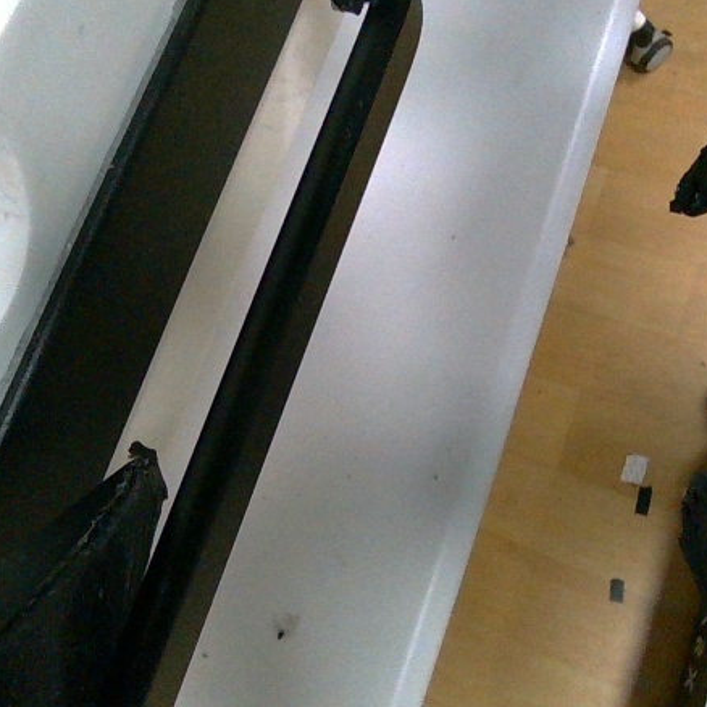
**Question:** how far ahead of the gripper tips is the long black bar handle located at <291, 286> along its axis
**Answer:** Approx. 1.3 cm.

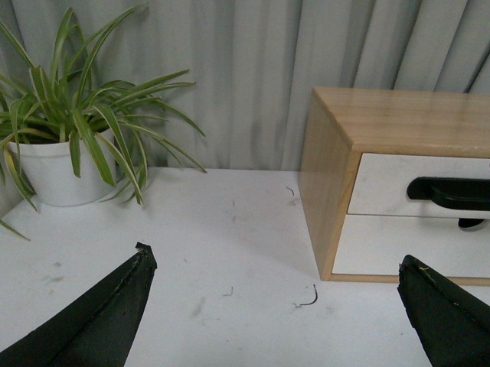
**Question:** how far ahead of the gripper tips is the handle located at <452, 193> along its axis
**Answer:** Approx. 19.9 cm.

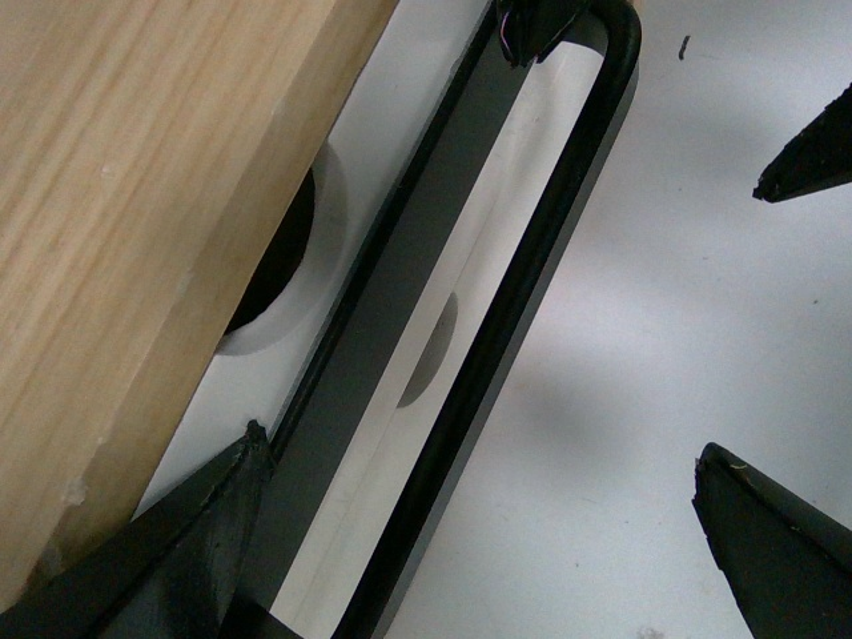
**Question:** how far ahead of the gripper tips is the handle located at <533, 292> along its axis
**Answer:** Approx. 2.2 cm.

